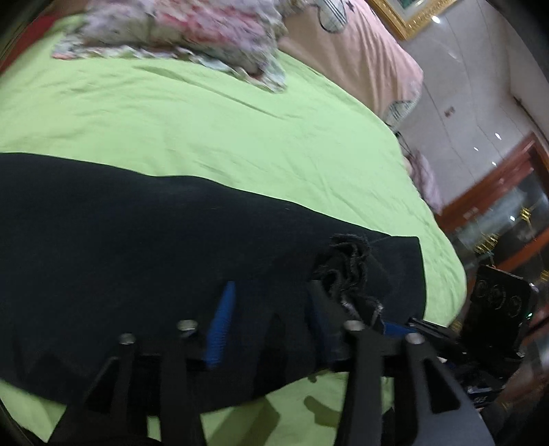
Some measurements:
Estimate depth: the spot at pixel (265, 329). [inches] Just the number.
4.7

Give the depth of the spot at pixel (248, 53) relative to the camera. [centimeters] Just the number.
27.1

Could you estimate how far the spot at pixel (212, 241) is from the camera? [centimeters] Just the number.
12.5

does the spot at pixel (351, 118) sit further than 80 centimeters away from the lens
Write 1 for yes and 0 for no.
0

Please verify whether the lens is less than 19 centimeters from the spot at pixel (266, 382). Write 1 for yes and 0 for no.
1

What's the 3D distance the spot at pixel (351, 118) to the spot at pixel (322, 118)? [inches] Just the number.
6.3

